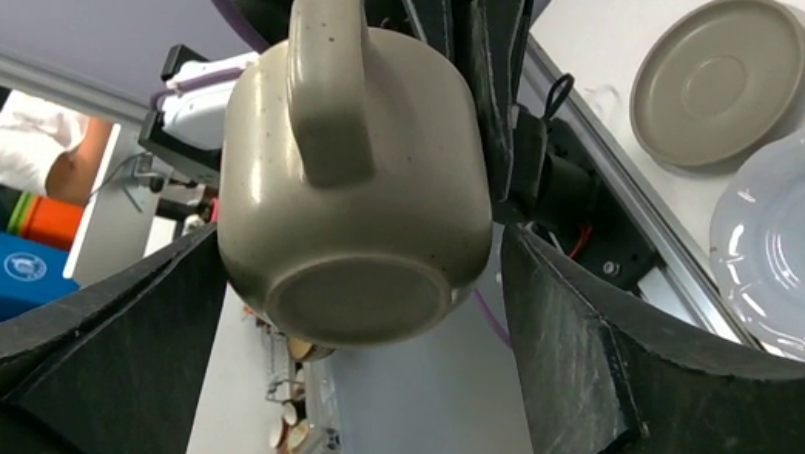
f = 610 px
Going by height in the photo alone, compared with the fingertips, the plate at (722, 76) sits higher.
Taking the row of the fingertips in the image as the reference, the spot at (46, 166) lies above it.
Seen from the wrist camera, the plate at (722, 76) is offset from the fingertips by 271 mm right.
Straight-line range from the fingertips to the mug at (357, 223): 33 mm.
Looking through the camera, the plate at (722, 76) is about 474 mm away.
